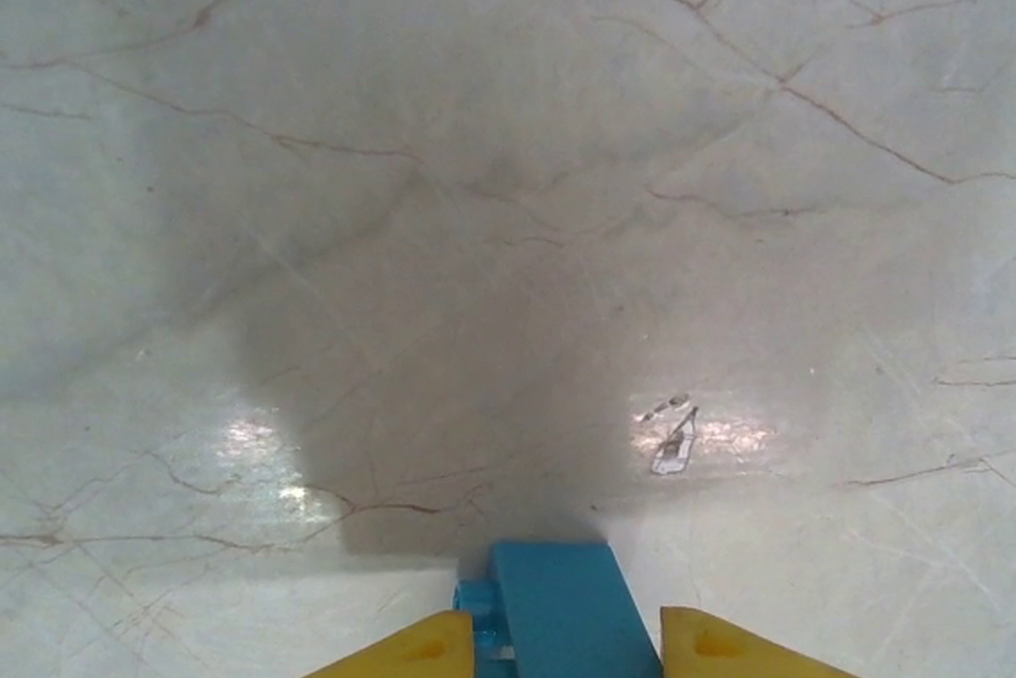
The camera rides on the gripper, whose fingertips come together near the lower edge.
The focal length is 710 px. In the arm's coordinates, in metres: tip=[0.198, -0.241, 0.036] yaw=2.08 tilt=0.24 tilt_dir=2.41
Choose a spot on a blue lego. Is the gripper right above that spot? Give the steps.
Blue lego: at (569, 673)
Spot straight below the gripper: (568, 654)
Gap right in the picture ≈ -0.002 m
Gap up in the picture ≈ 0.005 m (measured parallel to the ground, though from here the point appears below the landing spot)
Picture right, in the arm's axes = (cos(yaw), sin(yaw)) = (cos(2.08), sin(2.08)) = (-0.487, 0.873)
Picture up, in the arm's axes = (-sin(yaw), cos(yaw)) = (-0.873, -0.487)
Move = gap right × picture right + gap up × picture up = -0.002 × (-0.487, 0.873) + 0.005 × (-0.873, -0.487) = (-0.003, -0.004) m
Goal = tip + move = (0.198, -0.241) + (-0.003, -0.004) = (0.195, -0.245) m
Distance to move = √((-0.003)² + (-0.004)²) = 0.005 m
Lined up (within 0.02 m)? 0.005 < 0.02, so yes
